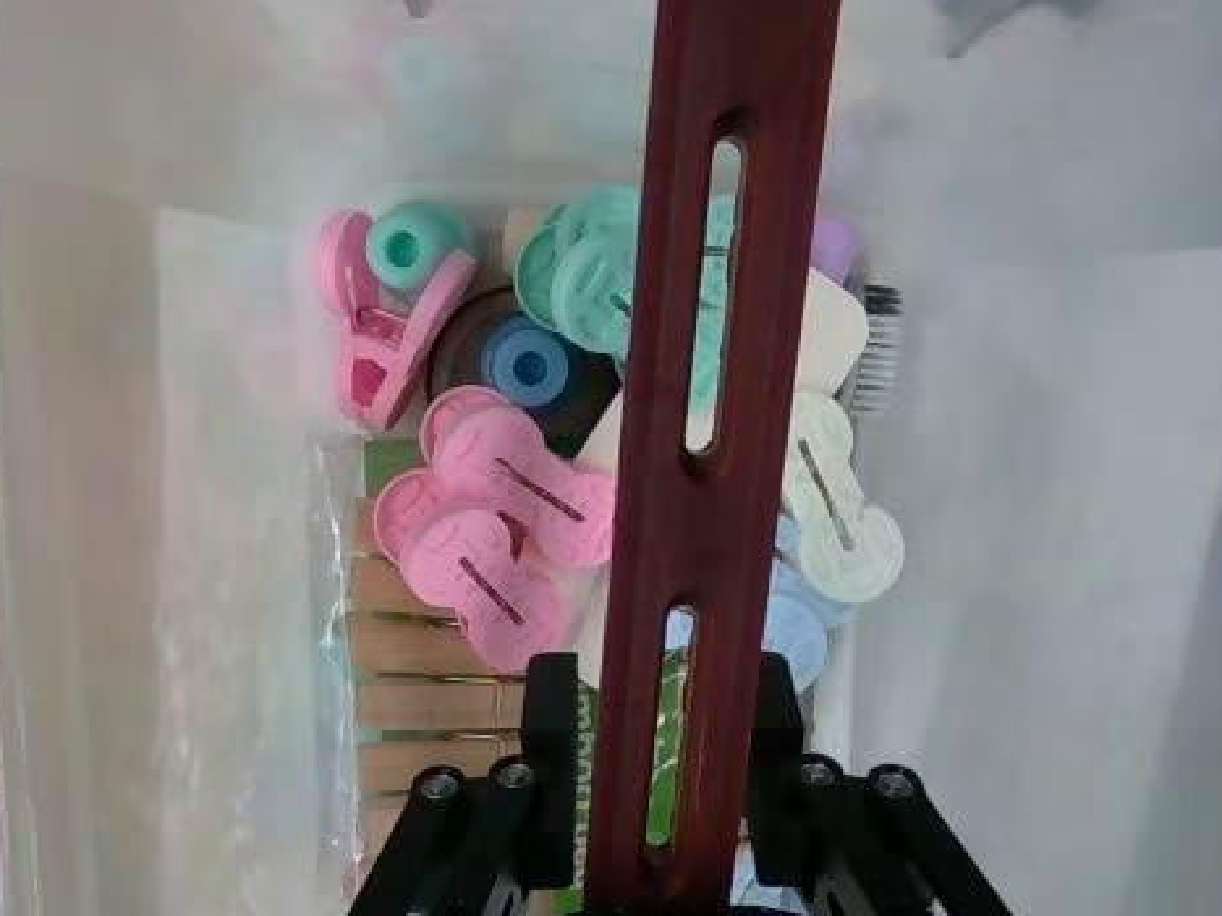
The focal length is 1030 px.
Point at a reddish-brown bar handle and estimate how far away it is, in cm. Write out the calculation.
Location: (705, 535)
Endpoints: (624, 420), (785, 436)
Span in the image = sqrt((785 - 624)**2 + (436 - 420)**2) = 162 px
True span ~ 1.8 cm
Depth = focal length * true span / span in the image = 1030 * 1.8 / 162 = 11.4 cm
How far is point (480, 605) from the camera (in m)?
0.222
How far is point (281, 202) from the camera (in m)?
0.210
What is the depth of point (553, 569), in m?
0.223
